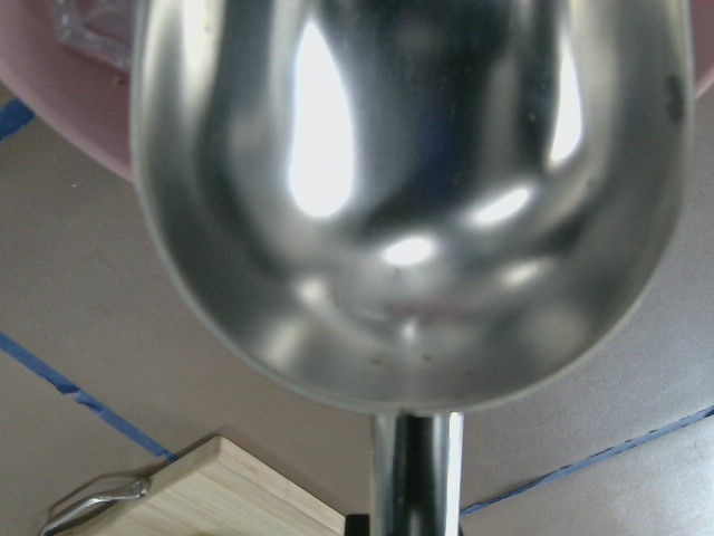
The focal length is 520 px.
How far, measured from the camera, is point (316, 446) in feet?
1.139

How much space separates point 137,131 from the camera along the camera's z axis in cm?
12.0

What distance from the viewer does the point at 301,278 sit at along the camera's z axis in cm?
12.4

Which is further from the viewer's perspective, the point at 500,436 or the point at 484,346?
the point at 500,436

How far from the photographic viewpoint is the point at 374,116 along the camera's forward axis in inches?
5.06

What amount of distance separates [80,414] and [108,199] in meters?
0.150

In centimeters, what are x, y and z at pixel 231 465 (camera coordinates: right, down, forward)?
(-8.0, 12.6, 32.7)

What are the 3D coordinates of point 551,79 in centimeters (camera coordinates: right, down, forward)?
(4.8, -4.7, 12.9)

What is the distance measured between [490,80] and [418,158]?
0.088 ft

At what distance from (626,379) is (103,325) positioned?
0.323 meters

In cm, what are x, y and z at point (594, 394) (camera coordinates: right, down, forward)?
(15.8, 8.6, 34.6)

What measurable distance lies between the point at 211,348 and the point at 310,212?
0.185 metres

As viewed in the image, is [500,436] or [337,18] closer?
[337,18]

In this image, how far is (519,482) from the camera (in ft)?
1.300

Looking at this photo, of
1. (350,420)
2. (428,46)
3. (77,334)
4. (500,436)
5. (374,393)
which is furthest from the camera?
(500,436)

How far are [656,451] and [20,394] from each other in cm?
43.6

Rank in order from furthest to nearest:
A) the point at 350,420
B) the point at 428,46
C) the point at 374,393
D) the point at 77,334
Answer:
the point at 350,420 > the point at 77,334 > the point at 428,46 > the point at 374,393

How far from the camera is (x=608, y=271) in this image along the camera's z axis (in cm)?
12.7

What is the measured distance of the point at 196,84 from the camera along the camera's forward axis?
0.121 m

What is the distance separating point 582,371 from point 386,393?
268mm

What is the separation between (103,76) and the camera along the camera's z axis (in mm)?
134

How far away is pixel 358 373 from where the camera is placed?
110 millimetres

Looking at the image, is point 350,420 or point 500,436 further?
point 500,436
